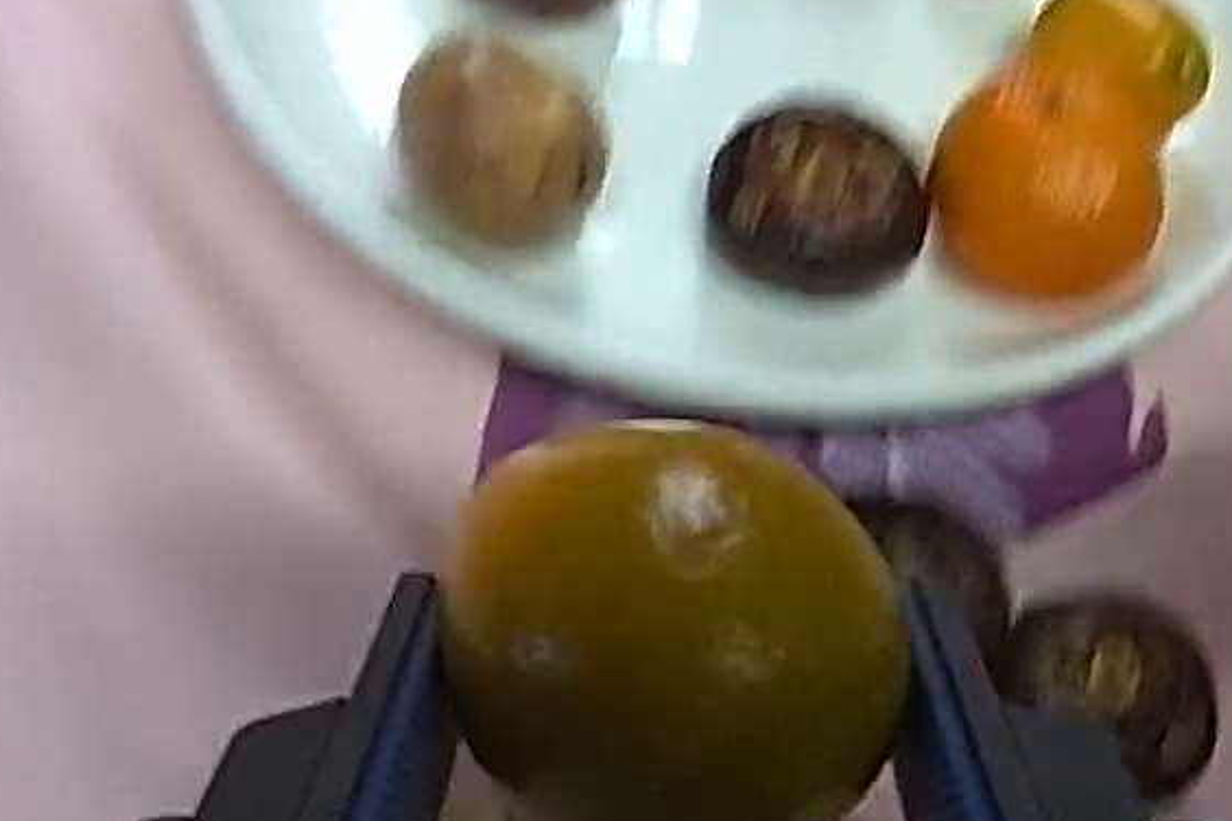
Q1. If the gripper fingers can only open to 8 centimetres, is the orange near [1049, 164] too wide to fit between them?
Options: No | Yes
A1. No

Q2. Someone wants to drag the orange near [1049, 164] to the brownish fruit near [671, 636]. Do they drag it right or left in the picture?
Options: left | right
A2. left

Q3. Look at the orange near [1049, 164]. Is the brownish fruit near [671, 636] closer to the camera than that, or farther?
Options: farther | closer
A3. closer

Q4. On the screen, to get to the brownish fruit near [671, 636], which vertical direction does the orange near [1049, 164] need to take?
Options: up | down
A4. down

